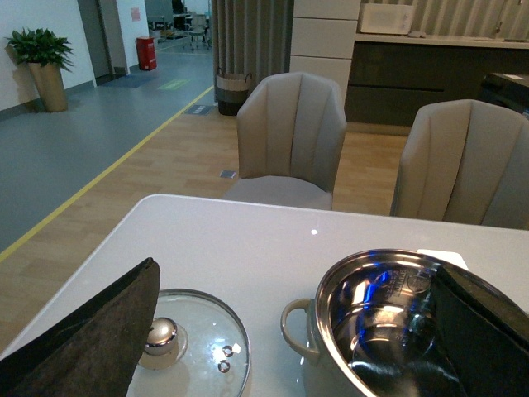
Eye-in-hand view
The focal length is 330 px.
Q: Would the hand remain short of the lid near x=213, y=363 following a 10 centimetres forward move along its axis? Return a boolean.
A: true
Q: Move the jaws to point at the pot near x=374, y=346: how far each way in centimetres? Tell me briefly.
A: 13.4 centimetres right and 30.1 centimetres down in the gripper's frame.
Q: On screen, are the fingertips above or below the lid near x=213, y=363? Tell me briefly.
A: In the picture, the fingertips are above the lid near x=213, y=363.
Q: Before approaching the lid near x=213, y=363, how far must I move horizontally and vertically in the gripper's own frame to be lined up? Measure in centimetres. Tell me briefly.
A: The gripper should go 7.6 centimetres left and 34.3 centimetres down.
